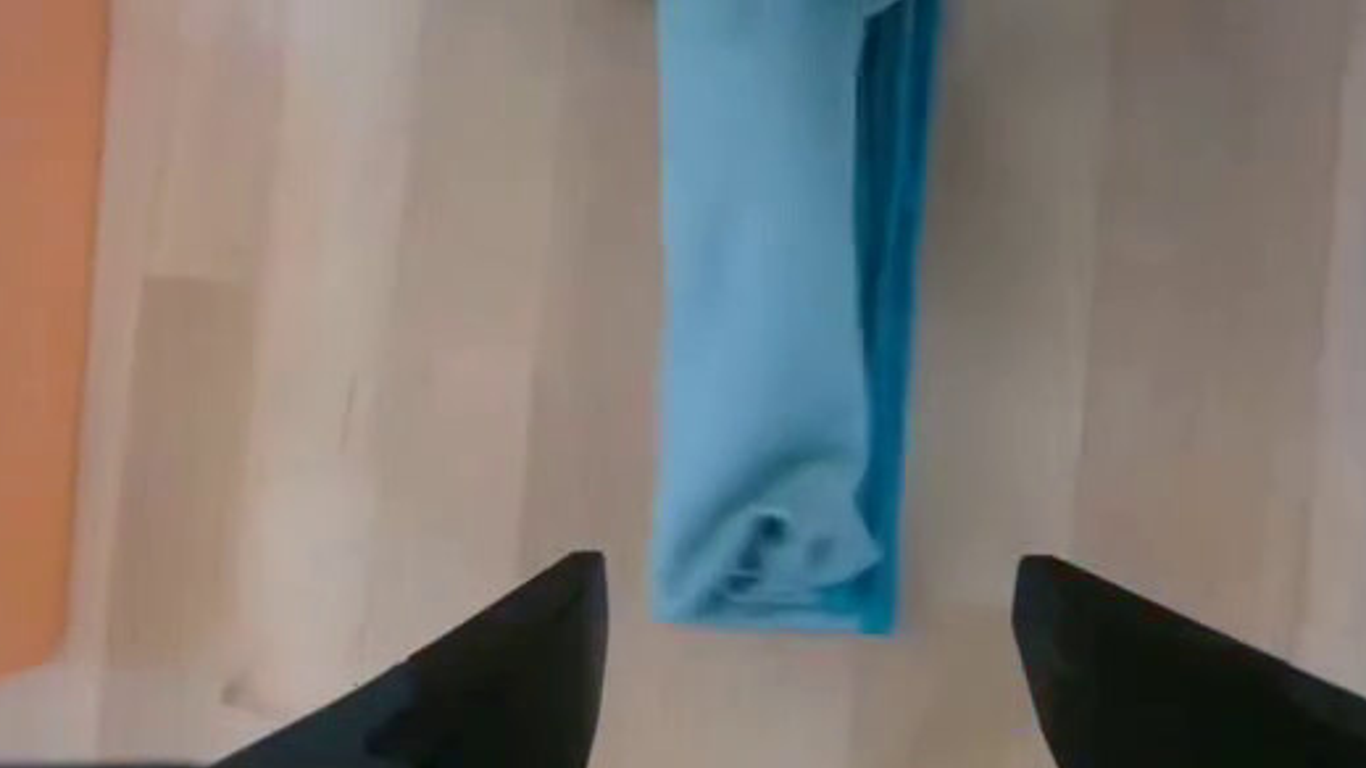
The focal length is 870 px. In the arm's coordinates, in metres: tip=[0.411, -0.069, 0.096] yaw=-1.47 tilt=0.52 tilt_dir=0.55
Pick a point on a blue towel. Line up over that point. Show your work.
Blue towel: pixel (796, 69)
Spot straight below the gripper: (867, 591)
Gap right in the picture ≈ -0.012 m
Gap up in the picture ≈ 0.114 m
Picture right, in the arm's axes = (cos(yaw), sin(yaw)) = (cos(-1.47), sin(-1.47)) = (0.101, -0.995)
Picture up, in the arm's axes = (-sin(yaw), cos(yaw)) = (0.995, 0.101)
Move = gap right × picture right + gap up × picture up = -0.012 × (0.101, -0.995) + 0.114 × (0.995, 0.101) = (0.112, 0.023) m
New position = tip + move = (0.411, -0.069) + (0.112, 0.023) = (0.523, -0.046) m
Length of the move = √(0.112² + 0.023²) = 0.114 m
Lined up before moving (within 0.02 m)? 0.114 ≥ 0.02, so no
